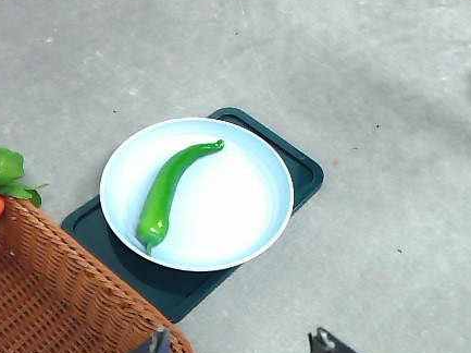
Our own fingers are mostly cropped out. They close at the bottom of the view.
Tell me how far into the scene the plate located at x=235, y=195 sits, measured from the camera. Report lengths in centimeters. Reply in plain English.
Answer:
I'd say 54.3 cm.
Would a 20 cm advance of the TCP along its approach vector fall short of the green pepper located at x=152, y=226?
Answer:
Yes
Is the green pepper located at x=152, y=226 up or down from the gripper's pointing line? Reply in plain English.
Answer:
For pointing at the green pepper located at x=152, y=226, the required vertical shift in the tool frame is down.
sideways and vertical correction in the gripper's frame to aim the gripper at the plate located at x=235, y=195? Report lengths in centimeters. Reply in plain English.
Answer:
Aligning the claw with the plate located at x=235, y=195 in the end effector's frame takes 0.7 cm to the left and 6.6 cm down.
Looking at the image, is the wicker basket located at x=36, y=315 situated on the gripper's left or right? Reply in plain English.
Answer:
Left, I think.
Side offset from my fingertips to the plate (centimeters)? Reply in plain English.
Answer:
Around 0.7 cm to the left.
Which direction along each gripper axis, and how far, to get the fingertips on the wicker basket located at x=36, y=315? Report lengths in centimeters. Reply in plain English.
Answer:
It's 18.2 cm to the left, 14.0 cm down and 27.6 cm forward.
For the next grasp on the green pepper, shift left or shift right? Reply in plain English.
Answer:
The answer is left.
